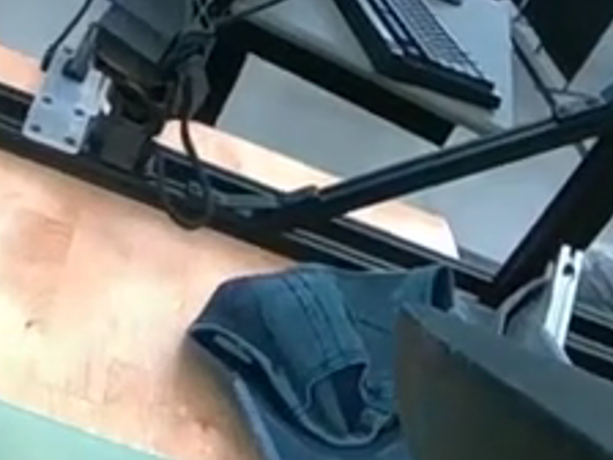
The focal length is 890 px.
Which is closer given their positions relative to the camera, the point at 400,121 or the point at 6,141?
the point at 6,141

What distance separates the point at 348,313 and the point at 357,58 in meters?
0.53

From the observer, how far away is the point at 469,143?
76.6 centimetres

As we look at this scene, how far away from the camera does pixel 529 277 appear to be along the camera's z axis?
816 mm

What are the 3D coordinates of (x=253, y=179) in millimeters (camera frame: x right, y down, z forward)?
(-52, -47, 832)

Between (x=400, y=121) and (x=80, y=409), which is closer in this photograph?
(x=80, y=409)

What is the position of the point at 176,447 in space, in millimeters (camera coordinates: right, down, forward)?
(-81, 135, 553)

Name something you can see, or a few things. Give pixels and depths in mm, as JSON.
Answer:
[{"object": "table", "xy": [299, 12], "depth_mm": 1141}]

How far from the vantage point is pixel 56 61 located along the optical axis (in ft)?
2.71

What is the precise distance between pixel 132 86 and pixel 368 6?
1.783 feet

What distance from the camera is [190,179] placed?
782 mm

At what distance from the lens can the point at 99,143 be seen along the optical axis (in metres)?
0.73

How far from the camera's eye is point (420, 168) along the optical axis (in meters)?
0.77

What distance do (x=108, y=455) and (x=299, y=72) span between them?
73.7 centimetres

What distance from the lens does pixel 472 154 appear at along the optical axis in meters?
0.76

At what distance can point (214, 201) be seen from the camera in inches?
30.19

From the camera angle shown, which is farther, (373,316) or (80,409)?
(373,316)

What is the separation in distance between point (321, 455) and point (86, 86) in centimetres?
41.3
